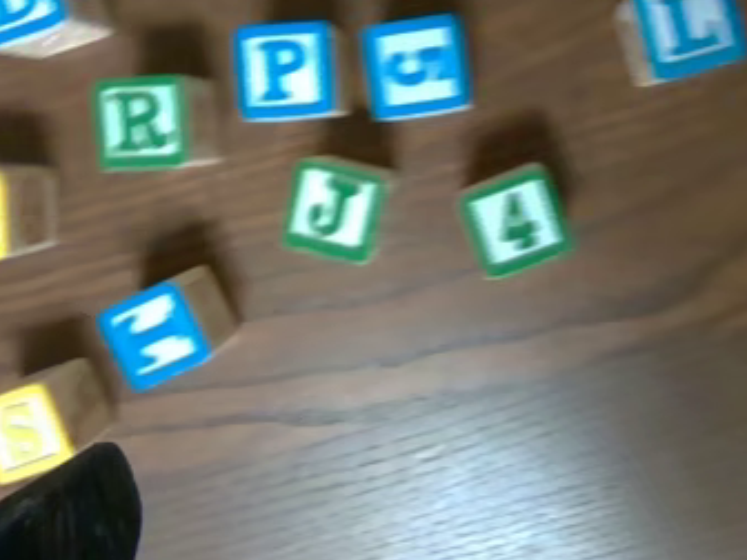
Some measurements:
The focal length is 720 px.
Q1. If the robot exchanged the positions of the green-faced cube at 514,216 and the wooden block at 34,423, would the green-faced cube at 514,216 appear on the left or right of the wooden block at 34,423?
A1. Left

Q2. Between the wooden block at 34,423 and the image centre, which has the smaller pixel x-coordinate, the centre or the object?
A2. The object

Q3. After mirroring the image left-to-right, which would appear higher, the wooden block at 34,423 or the green-faced cube at 514,216?
A3. The green-faced cube

